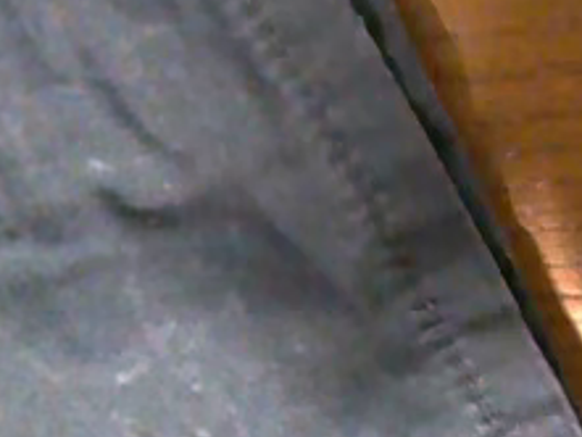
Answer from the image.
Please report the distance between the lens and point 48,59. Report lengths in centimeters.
13.2 cm.

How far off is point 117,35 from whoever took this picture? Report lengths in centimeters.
12.8 cm.

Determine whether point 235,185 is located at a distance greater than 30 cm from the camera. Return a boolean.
False

